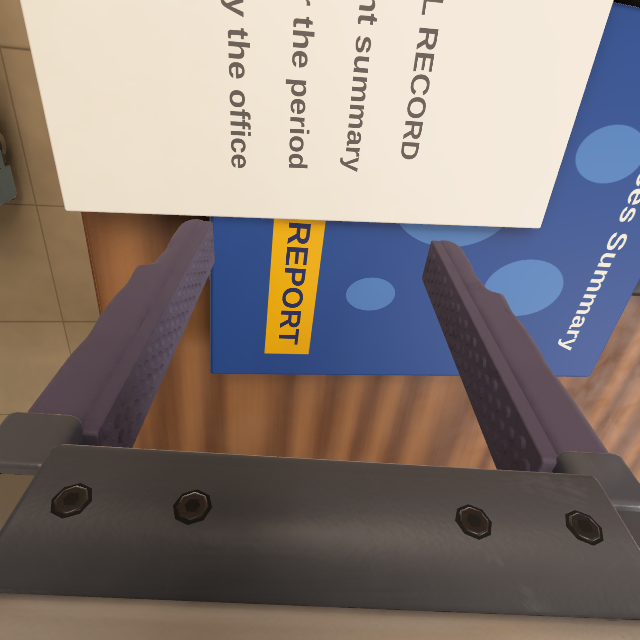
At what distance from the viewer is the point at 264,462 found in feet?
0.20

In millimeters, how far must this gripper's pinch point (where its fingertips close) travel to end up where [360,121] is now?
121

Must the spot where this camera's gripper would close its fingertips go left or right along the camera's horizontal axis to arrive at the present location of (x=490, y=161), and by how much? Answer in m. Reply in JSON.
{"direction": "right", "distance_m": 0.104}

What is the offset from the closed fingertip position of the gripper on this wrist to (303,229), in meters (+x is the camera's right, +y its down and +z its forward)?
(-0.011, -0.032, 0.114)

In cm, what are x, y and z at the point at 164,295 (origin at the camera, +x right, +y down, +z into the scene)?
(-4.1, -0.7, 11.5)

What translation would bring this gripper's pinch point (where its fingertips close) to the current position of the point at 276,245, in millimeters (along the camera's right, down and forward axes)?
(-29, -22, 117)

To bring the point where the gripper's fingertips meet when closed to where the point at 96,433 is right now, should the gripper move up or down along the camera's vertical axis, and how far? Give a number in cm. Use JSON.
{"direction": "down", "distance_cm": 4.7}

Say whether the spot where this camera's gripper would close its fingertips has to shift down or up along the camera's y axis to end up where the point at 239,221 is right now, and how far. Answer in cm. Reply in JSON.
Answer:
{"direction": "up", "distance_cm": 3.5}

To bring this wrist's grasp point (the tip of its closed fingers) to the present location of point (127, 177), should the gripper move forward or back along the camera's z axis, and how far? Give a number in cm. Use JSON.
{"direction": "forward", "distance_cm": 8.2}

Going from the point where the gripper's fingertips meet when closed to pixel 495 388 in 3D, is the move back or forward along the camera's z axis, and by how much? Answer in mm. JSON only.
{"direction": "back", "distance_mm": 65}

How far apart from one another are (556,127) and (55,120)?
0.932 ft

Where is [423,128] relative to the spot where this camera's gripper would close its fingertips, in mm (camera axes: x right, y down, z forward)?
(60, -85, 86)

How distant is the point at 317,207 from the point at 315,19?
9.6cm

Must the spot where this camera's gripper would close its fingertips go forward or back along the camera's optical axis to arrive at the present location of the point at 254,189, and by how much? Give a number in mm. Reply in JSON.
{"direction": "forward", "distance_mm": 93}

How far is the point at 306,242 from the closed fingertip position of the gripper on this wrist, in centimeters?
12.1

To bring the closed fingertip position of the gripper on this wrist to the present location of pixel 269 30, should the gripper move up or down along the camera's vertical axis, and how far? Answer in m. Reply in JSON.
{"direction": "up", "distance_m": 0.121}

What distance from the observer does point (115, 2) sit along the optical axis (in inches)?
8.24

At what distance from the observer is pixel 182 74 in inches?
8.93

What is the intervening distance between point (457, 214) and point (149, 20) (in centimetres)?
20.2

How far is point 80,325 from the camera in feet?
3.70
